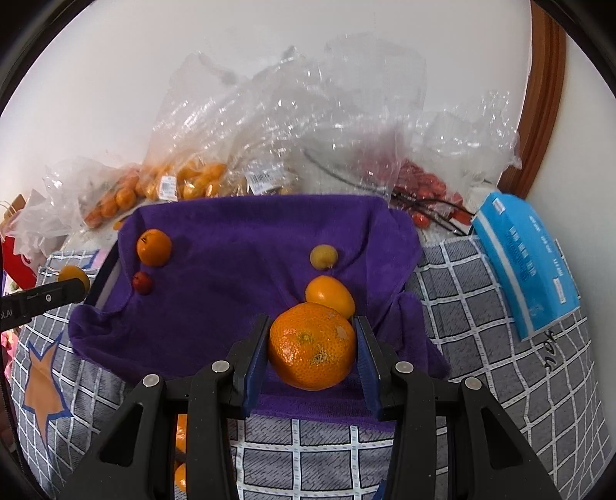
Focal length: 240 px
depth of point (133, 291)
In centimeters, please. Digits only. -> 21.1
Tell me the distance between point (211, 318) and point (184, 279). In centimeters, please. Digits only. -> 5.9
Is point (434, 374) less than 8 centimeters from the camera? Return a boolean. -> false
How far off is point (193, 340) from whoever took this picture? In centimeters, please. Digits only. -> 18.2
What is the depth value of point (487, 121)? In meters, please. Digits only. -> 0.222
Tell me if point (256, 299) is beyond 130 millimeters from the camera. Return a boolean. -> true
